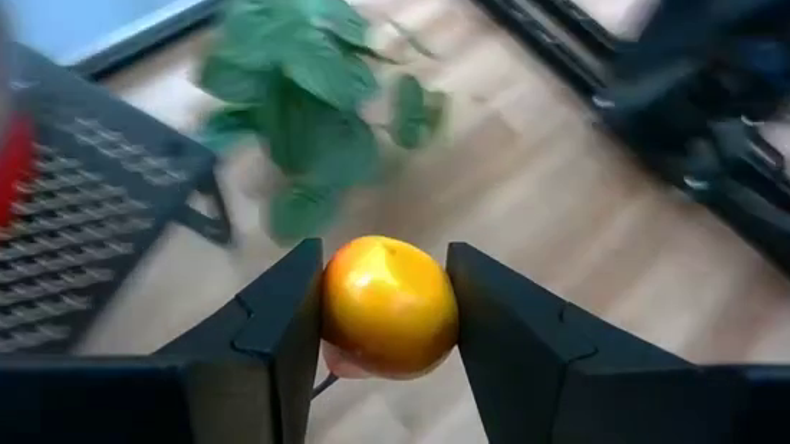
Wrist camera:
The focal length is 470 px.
The breadth of the small orange-yellow fruit @ (391, 308) is about 27 mm.
The distance between the lens and the small orange-yellow fruit @ (391, 308) is 86 mm.
